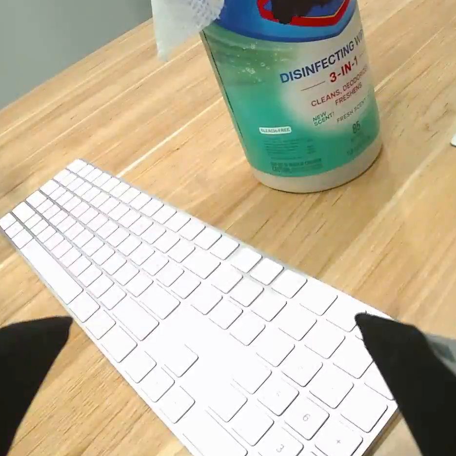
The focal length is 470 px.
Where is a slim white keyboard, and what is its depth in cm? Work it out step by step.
Position in the image: (242, 348)
Endpoints: (135, 390), (275, 261)
Apparent span = √((275 - 135)² + (390 - 261)²) = 190 px
Actual span ≈ 11.2 cm
Distance = focal length · actual span / apparent span = 470 · 11.2 / 190 = 27.7 cm
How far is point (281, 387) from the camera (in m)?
0.231
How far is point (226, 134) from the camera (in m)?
0.468
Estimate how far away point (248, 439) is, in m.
0.217
